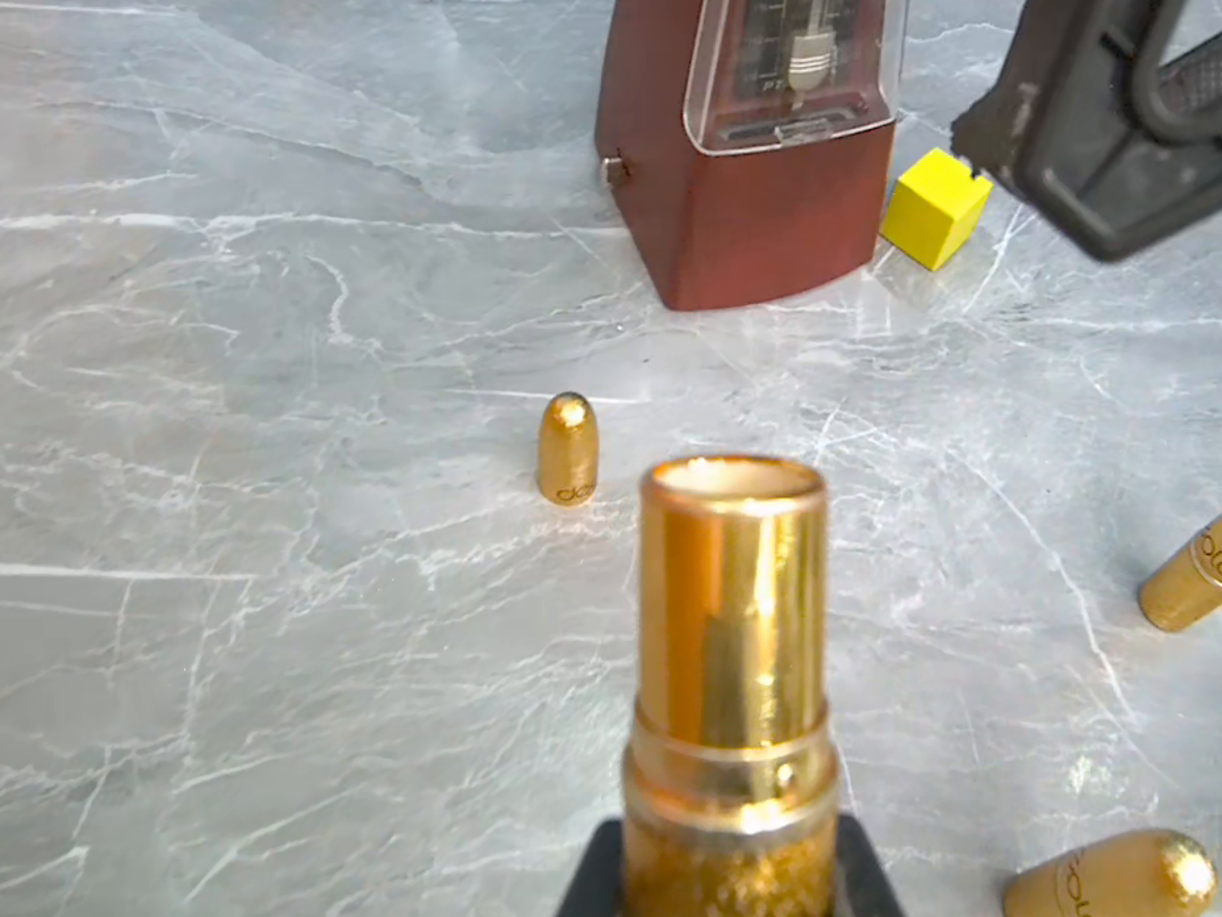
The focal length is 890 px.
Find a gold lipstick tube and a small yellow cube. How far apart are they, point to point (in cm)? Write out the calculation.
Gold lipstick tube: pixel (732, 680), depth ≈ 7.1 cm
Small yellow cube: pixel (931, 212), depth ≈ 35.2 cm
Difference across the image ≈ 11.1 cm
Depth difference = 35.2 - 7.1 = 28.1 cm
Distance = √(difference across the image² + depth difference²) = √(11.1² + 28.1²) = 30.2 cm
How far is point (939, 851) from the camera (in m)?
0.242
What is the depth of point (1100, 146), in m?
0.090
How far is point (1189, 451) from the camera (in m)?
0.335
